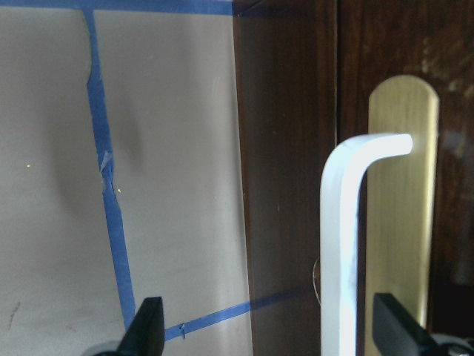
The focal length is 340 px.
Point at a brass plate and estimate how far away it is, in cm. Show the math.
Location: (404, 208)
Edges: (367, 215), (433, 216)
Size in the image = sqrt((433 - 367)^2 + (216 - 215)^2) = 66 px
Actual size: about 2.7 cm
Depth = focal length * actual size / size in the image = 340 * 2.7 / 66 = 13.9 cm
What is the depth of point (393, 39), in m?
0.128
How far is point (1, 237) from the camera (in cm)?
21.2
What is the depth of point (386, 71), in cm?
13.3
